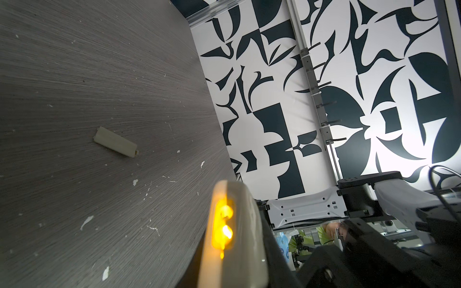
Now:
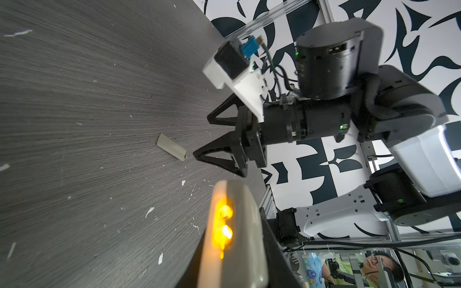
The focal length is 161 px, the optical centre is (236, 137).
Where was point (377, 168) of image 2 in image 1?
[333, 151]
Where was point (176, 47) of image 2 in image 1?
[119, 23]
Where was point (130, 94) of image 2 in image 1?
[49, 77]
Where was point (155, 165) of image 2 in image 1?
[94, 165]
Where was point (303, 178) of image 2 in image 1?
[271, 164]
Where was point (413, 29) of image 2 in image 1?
[363, 22]
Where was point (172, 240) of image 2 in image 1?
[122, 248]
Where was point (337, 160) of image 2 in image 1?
[300, 146]
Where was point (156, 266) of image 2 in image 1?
[100, 282]
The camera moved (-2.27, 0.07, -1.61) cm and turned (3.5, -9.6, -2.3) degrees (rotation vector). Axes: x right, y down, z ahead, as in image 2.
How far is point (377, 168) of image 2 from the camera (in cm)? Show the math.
Same point in image 1: (333, 151)
Lens distortion: small
Without the rotation = (333, 151) rotated by (-3.5, 9.6, 2.3) degrees = (374, 169)
Shift in x = 374 - 377 = -3 px, too small to triangulate
Estimated depth ~ 63.7 cm
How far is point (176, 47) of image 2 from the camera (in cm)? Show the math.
Same point in image 1: (119, 23)
Lens distortion: small, but non-square pixels can throw off triangulation
Estimated depth ~ 37.8 cm
